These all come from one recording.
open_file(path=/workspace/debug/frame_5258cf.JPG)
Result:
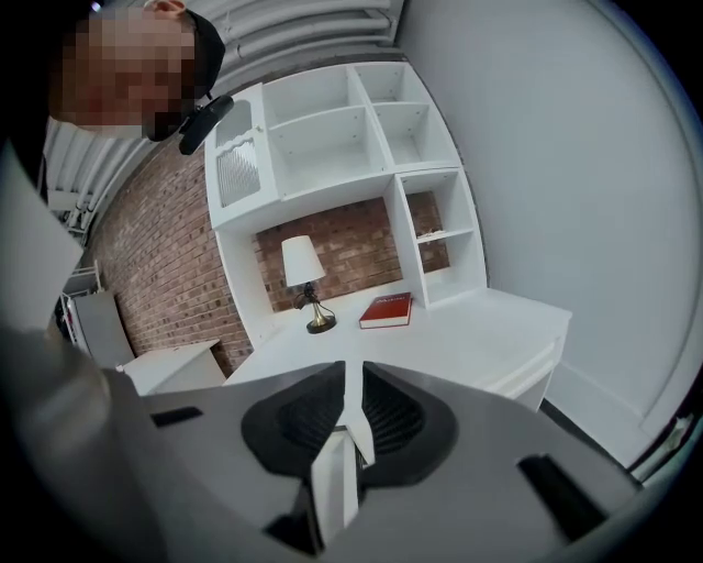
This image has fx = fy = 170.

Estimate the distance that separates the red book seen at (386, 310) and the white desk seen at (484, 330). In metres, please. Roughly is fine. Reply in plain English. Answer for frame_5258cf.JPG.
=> The distance separating the red book seen at (386, 310) and the white desk seen at (484, 330) is roughly 0.33 metres.
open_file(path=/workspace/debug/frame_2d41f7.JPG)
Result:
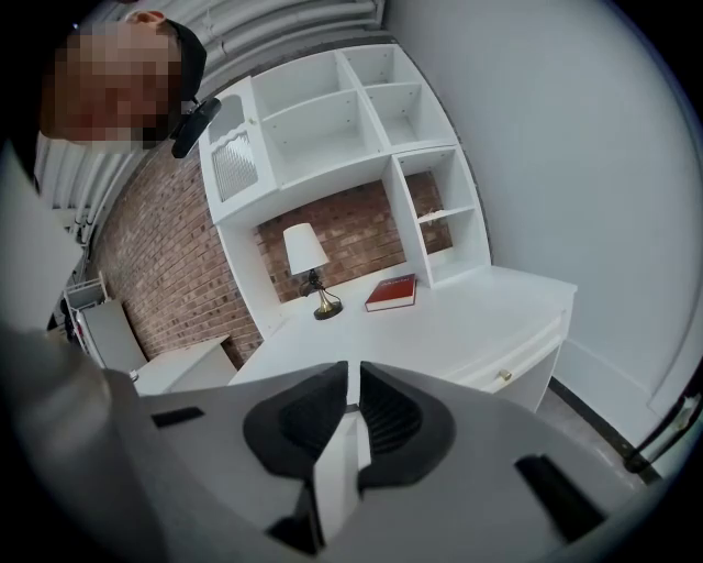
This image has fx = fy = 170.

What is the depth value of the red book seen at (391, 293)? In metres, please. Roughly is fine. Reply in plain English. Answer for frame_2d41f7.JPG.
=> The range from the camera to the red book seen at (391, 293) is 0.61 metres.
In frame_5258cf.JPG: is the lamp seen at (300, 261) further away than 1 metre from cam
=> no
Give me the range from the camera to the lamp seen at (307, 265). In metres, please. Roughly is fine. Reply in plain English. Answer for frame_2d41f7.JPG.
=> The scene depth at the lamp seen at (307, 265) is 0.59 metres.
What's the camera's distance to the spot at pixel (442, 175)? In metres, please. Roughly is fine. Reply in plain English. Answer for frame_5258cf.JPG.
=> Looking through the camera, the spot at pixel (442, 175) is about 0.55 metres away.
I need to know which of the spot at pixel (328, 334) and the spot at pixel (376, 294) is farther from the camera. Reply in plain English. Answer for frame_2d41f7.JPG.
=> Of the spot at pixel (328, 334) and the spot at pixel (376, 294), the one with the larger depth is the spot at pixel (376, 294).
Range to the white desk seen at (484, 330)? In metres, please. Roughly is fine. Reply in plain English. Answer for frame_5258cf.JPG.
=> Seen from the camera, the white desk seen at (484, 330) lies at a depth of 0.36 metres.
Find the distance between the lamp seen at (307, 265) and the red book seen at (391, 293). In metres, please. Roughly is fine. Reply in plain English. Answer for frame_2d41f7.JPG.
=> The lamp seen at (307, 265) and the red book seen at (391, 293) sit about 0.33 metres from each other.
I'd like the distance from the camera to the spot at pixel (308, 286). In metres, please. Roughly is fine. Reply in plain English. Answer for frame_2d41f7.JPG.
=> The camera is separated from the spot at pixel (308, 286) by 0.66 metres.
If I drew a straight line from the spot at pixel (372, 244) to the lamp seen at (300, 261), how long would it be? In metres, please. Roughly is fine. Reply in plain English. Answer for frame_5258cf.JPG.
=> The vector from the spot at pixel (372, 244) to the lamp seen at (300, 261) has a length of 0.42 metres.
